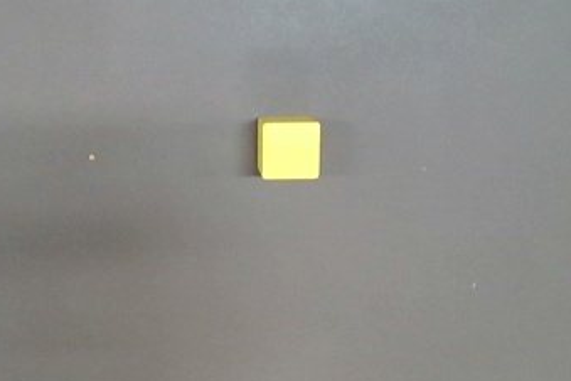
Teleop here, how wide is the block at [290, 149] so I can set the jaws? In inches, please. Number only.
2.2
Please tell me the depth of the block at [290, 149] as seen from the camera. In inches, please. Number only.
22.1
